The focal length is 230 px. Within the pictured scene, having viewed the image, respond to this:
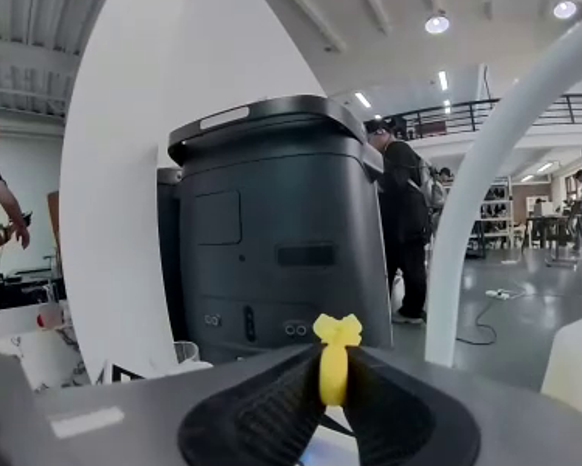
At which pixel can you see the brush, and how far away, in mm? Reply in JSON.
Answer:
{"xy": [334, 361], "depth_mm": 95}

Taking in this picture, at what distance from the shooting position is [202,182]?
1.900 ft

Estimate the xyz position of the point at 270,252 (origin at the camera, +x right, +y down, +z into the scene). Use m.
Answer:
(-0.043, 0.041, 0.502)

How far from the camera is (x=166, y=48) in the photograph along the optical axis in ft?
1.87

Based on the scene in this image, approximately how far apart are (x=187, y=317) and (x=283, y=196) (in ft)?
1.46

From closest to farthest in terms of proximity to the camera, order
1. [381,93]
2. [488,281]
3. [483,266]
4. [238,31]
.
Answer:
1. [238,31]
2. [488,281]
3. [483,266]
4. [381,93]

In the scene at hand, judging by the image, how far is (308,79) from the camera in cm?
275.7

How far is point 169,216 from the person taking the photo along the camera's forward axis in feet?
2.56

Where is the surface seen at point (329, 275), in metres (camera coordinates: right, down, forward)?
(0.077, 0.087, 0.466)

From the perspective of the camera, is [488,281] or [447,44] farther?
[447,44]

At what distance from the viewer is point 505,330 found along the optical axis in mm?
1104

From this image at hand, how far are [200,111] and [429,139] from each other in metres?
5.13

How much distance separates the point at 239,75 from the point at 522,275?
12.641 feet

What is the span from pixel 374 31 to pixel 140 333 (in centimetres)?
669.9

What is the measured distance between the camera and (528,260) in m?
2.53

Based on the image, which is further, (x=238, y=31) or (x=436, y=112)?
(x=436, y=112)

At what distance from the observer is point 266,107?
0.43 metres

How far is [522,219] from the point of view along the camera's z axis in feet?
12.12
